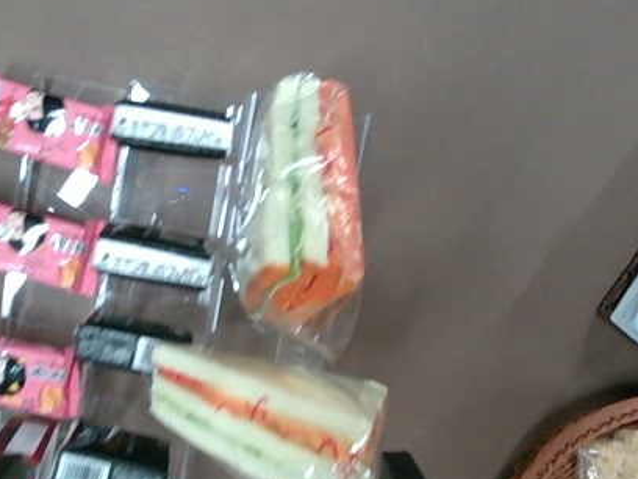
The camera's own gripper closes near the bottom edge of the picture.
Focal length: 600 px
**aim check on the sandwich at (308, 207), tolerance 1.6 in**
No.

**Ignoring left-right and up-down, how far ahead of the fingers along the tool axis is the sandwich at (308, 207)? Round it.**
Approximately 6 in.

